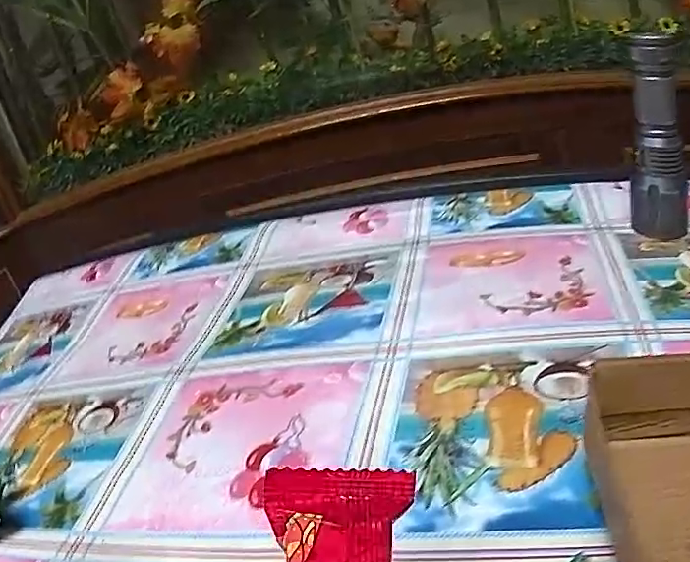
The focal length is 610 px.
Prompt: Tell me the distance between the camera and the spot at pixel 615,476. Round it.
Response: About 7 in

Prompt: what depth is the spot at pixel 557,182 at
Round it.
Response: About 21 in

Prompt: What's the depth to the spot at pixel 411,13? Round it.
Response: About 47 in

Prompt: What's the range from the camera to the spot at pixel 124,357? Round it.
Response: About 18 in

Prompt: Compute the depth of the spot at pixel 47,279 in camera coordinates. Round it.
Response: About 26 in

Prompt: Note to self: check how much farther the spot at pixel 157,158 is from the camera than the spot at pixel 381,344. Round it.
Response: About 37 in

